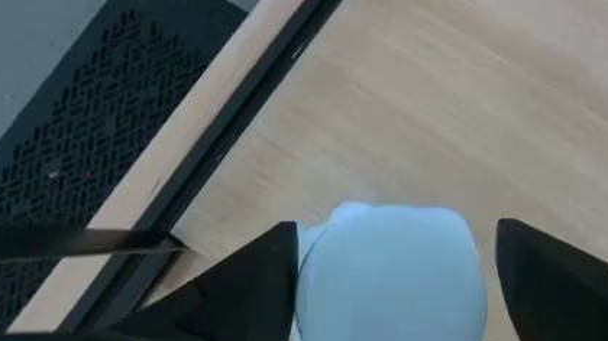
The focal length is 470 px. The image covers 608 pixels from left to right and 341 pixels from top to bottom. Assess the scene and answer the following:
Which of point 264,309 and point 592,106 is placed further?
point 592,106

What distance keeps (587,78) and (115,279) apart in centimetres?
21.4

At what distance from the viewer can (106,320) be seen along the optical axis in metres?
0.21

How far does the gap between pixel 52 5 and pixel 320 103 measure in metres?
1.26

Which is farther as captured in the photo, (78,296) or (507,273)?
(78,296)

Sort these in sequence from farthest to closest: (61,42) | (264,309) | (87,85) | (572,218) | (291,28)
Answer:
(61,42) → (87,85) → (291,28) → (572,218) → (264,309)

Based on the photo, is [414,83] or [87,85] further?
[87,85]

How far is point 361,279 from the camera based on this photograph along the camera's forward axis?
3.58 inches

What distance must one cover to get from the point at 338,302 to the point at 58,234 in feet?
0.24

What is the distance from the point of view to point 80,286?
0.22 metres

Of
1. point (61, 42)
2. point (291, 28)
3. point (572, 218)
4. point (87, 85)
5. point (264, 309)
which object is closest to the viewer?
point (264, 309)

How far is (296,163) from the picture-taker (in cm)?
18.1

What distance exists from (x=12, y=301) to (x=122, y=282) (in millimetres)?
387

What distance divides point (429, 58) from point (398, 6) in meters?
0.03

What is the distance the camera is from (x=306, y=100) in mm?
183

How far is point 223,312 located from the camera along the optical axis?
0.217 feet

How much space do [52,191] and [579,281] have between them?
0.56m

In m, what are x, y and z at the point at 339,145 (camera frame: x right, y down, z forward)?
(0.014, -0.010, 0.180)

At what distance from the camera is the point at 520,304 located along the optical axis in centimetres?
8.8

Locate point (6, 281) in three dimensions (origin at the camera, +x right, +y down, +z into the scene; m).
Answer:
(-0.309, 0.116, 0.526)

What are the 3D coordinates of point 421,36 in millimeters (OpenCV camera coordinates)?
(47, -53, 181)

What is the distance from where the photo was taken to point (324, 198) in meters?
0.18

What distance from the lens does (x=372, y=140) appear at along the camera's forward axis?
0.585 ft
